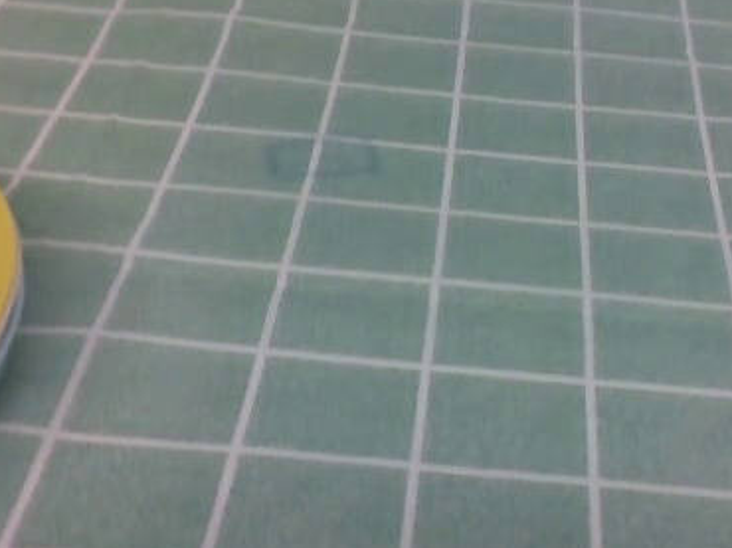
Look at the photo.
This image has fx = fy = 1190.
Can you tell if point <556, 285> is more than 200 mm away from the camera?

yes

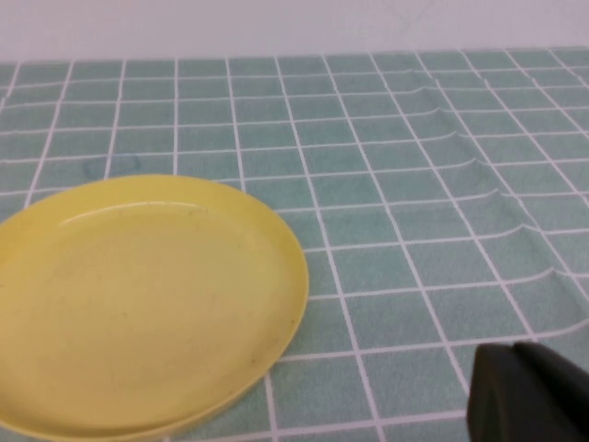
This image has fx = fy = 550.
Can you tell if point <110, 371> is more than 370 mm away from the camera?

no

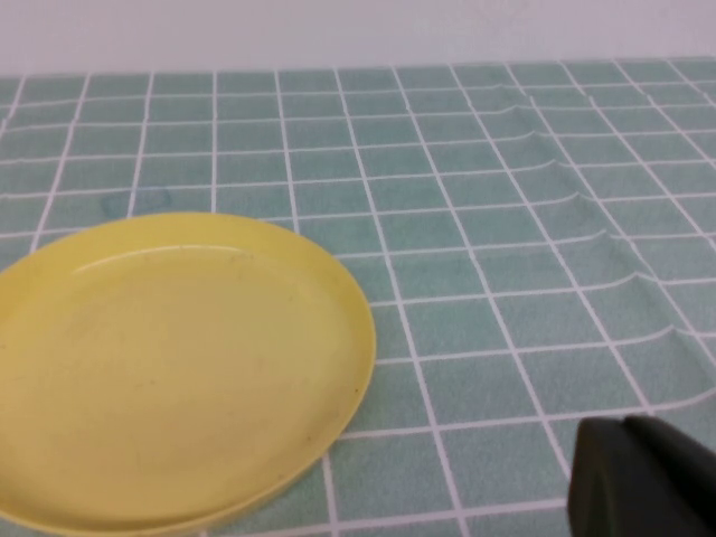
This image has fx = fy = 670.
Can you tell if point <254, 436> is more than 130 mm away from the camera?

yes

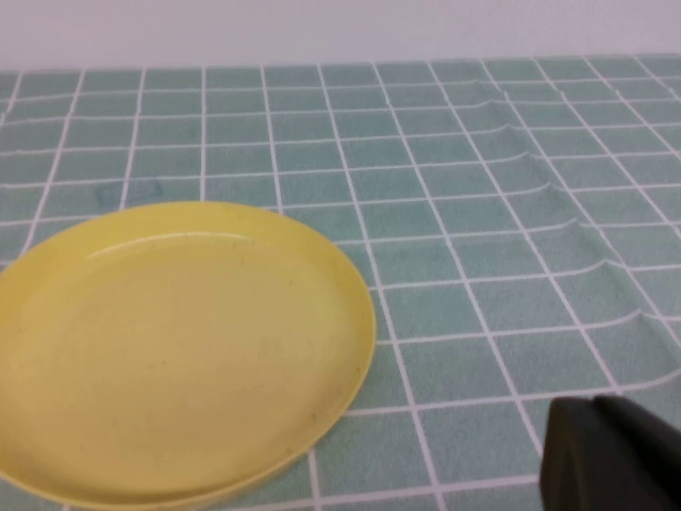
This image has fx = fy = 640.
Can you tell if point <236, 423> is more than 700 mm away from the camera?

no

